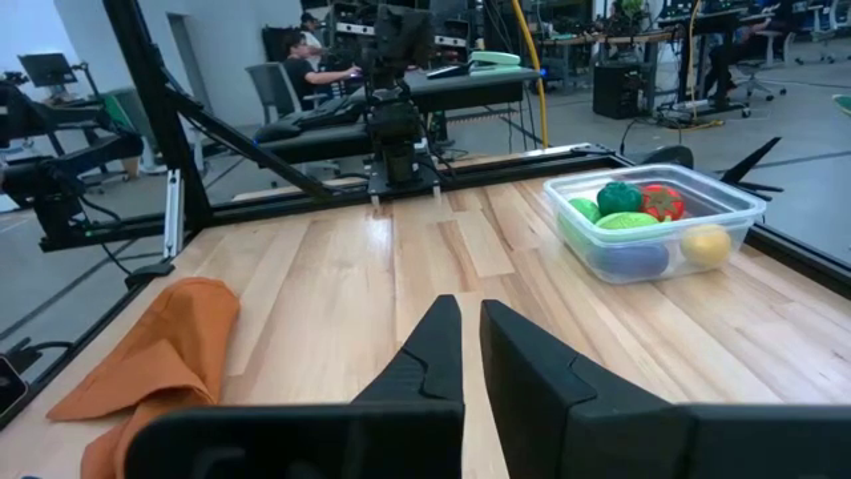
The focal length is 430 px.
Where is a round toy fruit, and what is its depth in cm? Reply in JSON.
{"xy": [662, 205], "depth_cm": 49.1}
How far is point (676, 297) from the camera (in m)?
0.40
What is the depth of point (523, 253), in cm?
52.2
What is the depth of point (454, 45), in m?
0.58
